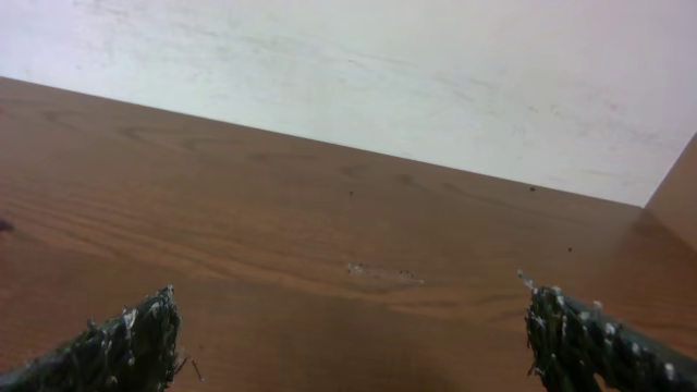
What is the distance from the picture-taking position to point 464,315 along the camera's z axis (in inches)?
13.07

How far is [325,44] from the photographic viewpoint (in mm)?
529

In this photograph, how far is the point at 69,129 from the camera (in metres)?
0.482

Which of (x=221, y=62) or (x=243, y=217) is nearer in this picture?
(x=243, y=217)

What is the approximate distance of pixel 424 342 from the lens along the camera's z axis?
0.296 m

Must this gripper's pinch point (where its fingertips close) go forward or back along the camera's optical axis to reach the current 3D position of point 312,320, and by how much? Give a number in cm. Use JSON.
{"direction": "forward", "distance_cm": 19.8}

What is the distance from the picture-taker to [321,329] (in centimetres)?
28.8

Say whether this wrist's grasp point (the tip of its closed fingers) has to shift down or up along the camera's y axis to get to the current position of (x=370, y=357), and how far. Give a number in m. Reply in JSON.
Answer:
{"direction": "down", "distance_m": 0.092}

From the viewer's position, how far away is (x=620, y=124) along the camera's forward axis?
1.905ft

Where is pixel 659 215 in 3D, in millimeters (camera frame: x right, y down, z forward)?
(553, 36, 616)

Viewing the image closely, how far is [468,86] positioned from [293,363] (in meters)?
0.482

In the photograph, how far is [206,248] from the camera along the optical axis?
339 mm

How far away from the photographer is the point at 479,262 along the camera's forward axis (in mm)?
405

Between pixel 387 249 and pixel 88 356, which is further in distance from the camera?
pixel 387 249

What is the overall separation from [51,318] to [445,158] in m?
0.554

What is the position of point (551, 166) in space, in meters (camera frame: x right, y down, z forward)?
(0.363, -0.050, 0.618)

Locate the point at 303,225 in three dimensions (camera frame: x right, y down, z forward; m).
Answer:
(-0.048, 0.036, 0.401)

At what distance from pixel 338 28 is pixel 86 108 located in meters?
0.409

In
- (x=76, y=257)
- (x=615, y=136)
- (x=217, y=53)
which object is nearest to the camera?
(x=76, y=257)

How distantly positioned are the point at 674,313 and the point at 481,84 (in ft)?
1.251

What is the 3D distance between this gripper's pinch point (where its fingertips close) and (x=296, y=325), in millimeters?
208

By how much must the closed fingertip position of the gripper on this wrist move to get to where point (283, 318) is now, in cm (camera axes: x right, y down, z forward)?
(-5.0, 6.7, 19.5)

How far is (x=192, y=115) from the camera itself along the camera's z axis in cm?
59.9

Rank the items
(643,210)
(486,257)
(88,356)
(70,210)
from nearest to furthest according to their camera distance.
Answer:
(88,356)
(70,210)
(486,257)
(643,210)

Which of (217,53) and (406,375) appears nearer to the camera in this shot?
(406,375)

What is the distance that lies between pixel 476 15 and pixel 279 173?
14.38 inches

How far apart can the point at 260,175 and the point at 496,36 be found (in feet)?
1.318
